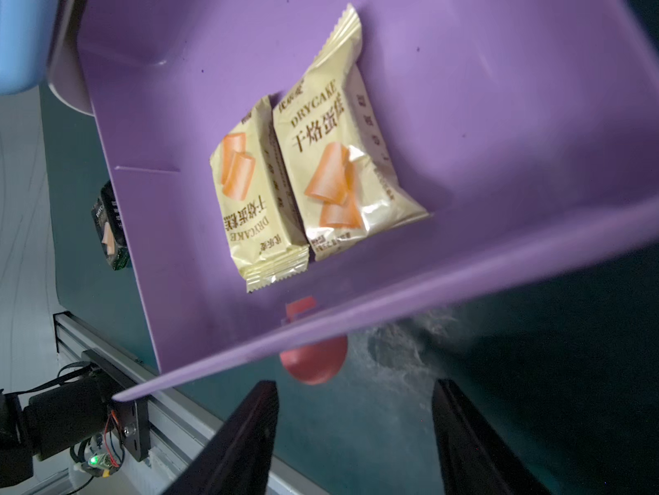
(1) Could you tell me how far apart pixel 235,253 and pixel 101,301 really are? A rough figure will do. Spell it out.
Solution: Thirty-three centimetres.
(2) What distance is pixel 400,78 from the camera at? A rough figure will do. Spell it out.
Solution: Ten centimetres.
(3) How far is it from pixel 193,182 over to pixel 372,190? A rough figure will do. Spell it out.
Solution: Thirteen centimetres.
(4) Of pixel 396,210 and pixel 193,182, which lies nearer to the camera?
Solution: Pixel 396,210.
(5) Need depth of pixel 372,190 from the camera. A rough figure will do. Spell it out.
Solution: Ten centimetres.
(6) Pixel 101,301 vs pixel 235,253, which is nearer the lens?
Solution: Pixel 235,253.
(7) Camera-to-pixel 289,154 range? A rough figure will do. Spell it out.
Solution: Twelve centimetres.
